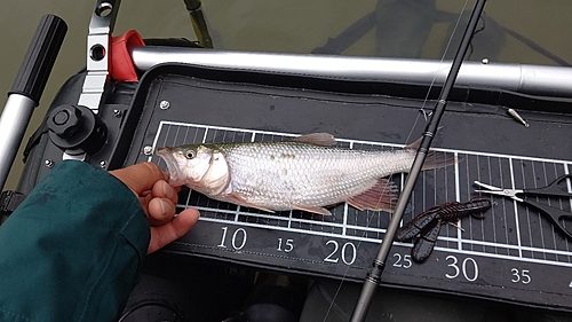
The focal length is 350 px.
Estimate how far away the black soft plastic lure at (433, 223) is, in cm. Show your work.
Edges: (411, 258), (491, 201)
Actual size ≈ 8.9 cm
Apparent size = sqrt((491 - 411)^2 + (258 - 201)^2) = 98 px
Depth = focal length * actual size / apparent size = 350 * 8.9 / 98 = 31.8 cm
